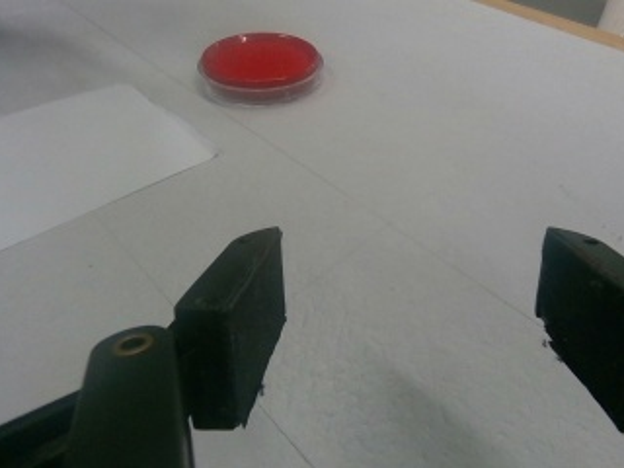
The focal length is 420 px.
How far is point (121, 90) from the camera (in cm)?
26.3
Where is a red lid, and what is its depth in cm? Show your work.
Pixel: (258, 61)
Opposite edges: (201, 61), (320, 61)
Size in pixels = 320 - 201 = 119 px
Physical size: about 7.5 cm
Depth = focal length * physical size / size in pixels = 420 * 7.5 / 119 = 26.5 cm
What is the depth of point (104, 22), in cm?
33.8
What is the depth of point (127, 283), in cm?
16.4
